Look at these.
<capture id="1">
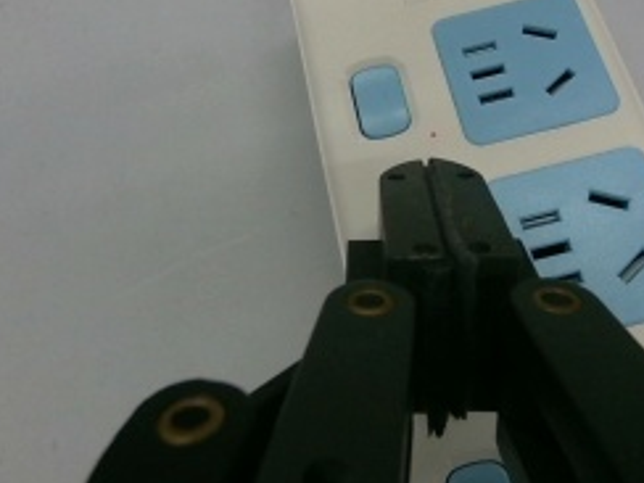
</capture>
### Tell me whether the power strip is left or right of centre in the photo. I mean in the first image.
right

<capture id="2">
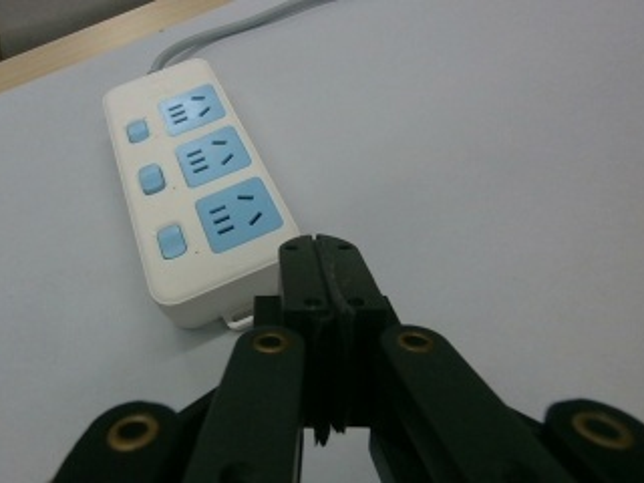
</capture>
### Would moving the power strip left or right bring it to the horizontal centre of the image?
right

